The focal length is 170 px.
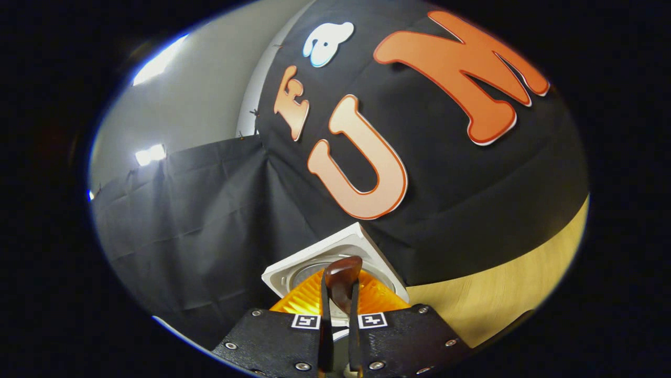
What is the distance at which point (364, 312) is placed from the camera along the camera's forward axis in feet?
0.235

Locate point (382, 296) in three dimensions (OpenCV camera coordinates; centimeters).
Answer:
(2.9, 7.5, 8.6)

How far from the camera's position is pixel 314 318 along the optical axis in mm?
60

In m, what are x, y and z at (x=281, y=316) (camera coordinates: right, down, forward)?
(-0.028, 0.070, 0.058)

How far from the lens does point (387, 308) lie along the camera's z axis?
0.072 meters

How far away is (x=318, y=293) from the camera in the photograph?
9.3cm

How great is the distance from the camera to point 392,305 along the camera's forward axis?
0.075 metres

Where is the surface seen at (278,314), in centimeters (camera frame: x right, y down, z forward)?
(-2.9, 7.0, 6.0)

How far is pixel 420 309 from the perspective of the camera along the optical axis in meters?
0.060

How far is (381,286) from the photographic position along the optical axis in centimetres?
9.8

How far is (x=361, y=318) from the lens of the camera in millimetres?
61

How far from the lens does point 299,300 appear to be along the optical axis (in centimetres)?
8.3
